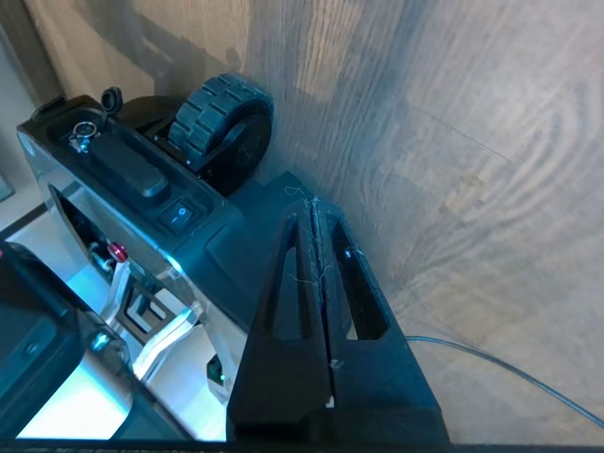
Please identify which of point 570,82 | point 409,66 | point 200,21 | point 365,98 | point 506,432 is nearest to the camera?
point 570,82

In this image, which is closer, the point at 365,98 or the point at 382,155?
the point at 365,98

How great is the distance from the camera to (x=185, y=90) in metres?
0.611

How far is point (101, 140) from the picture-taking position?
390mm

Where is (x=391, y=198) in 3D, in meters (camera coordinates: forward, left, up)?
(0.482, -0.103, 0.032)

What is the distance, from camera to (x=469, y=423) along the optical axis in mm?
709

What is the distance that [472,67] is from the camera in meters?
0.333

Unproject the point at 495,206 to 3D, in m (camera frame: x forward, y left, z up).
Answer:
(0.400, -0.184, 0.019)

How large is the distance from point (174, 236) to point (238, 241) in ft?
0.185

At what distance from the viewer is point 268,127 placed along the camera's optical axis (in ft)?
1.637

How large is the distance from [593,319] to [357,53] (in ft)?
1.130

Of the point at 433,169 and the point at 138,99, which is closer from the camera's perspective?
the point at 433,169

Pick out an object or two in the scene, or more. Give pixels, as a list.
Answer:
- thin cable (524, 376)

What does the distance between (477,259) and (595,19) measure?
9.88 inches

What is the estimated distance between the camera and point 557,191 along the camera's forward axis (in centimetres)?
35.3

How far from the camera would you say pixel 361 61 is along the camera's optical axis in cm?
39.2

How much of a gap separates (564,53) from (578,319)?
267 mm

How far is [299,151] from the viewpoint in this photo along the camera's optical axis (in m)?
0.535
